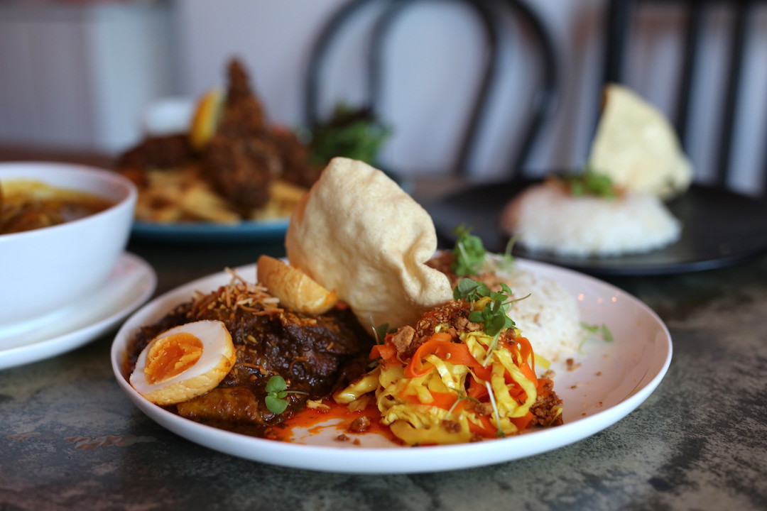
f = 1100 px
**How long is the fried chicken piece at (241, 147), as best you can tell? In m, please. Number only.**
0.122

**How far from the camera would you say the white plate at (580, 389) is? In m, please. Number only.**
0.563

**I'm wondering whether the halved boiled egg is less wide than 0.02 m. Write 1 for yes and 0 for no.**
0

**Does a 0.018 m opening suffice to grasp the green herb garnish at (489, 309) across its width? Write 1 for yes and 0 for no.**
0

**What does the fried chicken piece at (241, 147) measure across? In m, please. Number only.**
0.054

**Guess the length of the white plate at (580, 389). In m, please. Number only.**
0.250

